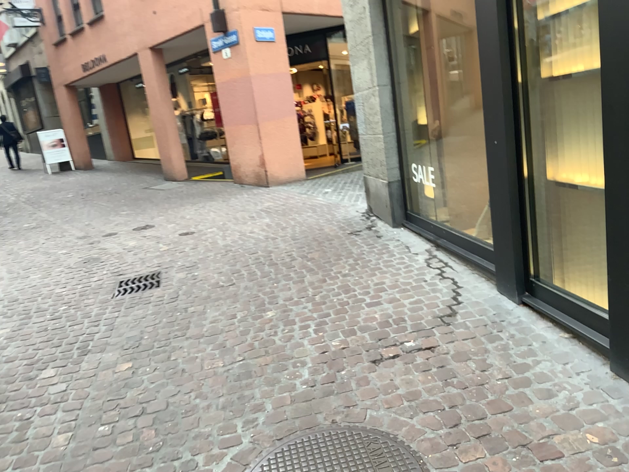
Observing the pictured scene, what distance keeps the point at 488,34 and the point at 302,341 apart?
1958 mm

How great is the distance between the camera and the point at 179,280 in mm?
4500

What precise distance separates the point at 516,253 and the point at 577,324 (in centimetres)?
56

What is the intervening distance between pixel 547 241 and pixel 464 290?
0.60 m

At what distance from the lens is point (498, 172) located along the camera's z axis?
9.82 ft

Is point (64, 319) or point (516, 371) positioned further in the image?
point (64, 319)

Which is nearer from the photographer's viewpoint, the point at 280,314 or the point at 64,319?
the point at 280,314

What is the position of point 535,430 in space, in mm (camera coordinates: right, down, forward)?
(871, 745, 2021)

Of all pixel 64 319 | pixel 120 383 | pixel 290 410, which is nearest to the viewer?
pixel 290 410

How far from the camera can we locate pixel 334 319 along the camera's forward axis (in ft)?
10.7

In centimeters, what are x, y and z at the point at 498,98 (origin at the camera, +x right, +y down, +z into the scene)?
(103, -75, 285)

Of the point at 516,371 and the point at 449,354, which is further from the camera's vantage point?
the point at 449,354

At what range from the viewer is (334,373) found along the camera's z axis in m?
2.65

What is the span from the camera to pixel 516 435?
2.01m

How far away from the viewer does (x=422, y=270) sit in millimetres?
3861

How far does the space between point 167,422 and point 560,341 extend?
194 cm

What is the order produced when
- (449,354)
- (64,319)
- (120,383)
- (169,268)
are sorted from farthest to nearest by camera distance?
1. (169,268)
2. (64,319)
3. (120,383)
4. (449,354)

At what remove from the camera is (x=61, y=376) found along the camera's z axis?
3.07 meters

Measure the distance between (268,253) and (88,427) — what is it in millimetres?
2562

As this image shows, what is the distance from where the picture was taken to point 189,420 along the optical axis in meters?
2.47

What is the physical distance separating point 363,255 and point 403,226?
0.76 metres

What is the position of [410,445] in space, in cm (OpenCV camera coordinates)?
(40, 82, 207)

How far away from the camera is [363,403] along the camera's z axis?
238cm
